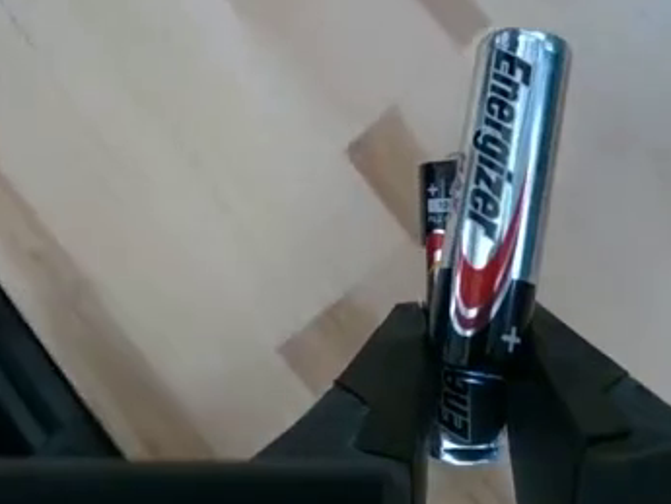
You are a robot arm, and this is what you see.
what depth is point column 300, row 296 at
0.157 m.
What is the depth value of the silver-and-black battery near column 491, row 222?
0.087 m.
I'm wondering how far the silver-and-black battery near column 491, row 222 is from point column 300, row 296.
0.078 m.
